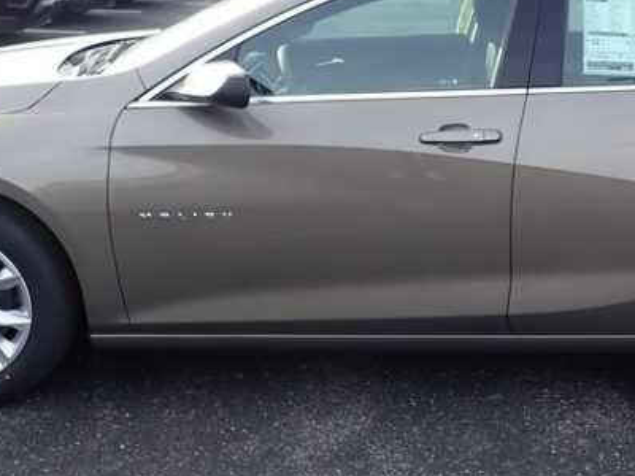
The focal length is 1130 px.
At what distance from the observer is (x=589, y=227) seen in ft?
11.2

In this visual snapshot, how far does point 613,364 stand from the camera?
4.08m

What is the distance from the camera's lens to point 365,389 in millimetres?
3909

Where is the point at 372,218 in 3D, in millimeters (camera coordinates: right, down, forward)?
(171, -62, 3474)

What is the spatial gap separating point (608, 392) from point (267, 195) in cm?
137

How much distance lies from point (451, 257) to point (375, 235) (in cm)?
25

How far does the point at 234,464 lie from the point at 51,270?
2.78ft

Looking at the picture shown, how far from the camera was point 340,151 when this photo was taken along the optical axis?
3458 millimetres

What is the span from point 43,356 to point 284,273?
83cm

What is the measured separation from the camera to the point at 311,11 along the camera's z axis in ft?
11.8

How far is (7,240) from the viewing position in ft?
12.0

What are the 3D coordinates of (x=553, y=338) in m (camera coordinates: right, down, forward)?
(0.75, 0.32, 3.57)

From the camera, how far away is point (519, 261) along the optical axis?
347 centimetres

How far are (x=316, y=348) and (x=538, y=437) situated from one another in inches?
29.7

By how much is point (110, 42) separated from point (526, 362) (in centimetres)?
214

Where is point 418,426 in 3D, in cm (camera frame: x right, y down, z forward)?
(32, 60, 363)

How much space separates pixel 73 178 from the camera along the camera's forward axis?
140 inches

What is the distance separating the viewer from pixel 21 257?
12.0 ft
